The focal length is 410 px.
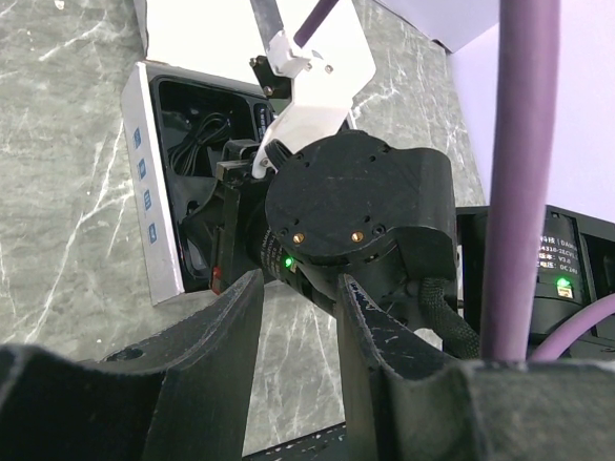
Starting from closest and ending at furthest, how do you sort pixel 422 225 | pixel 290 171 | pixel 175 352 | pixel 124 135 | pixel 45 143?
pixel 175 352
pixel 422 225
pixel 290 171
pixel 45 143
pixel 124 135

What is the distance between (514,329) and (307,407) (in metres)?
0.38

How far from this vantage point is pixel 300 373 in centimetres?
44.0

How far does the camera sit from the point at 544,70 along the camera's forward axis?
0.252 feet

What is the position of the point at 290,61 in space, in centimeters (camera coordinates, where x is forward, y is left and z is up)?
(21.4, 0.9, 8.8)

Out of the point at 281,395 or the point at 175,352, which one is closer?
the point at 175,352

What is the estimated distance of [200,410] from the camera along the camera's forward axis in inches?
2.89

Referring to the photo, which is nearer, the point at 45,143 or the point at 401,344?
the point at 401,344

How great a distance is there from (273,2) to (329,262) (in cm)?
47.3

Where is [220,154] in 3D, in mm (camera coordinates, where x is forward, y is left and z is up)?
(436, 92, 80)

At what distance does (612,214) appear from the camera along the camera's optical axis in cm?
71.9

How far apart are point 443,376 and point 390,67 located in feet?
2.64

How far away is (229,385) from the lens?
0.10 m

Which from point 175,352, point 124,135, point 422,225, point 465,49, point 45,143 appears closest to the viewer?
point 175,352

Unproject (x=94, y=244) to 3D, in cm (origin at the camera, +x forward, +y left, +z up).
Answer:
(34.7, 17.9, -1.2)

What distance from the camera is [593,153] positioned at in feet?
2.45

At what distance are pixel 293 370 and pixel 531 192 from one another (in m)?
0.39

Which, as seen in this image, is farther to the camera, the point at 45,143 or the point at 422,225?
the point at 45,143

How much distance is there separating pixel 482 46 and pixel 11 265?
39.00 inches

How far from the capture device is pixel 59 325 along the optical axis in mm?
315

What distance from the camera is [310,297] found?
0.759 feet

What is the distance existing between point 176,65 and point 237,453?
0.36 metres

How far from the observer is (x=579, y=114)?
76.8 centimetres
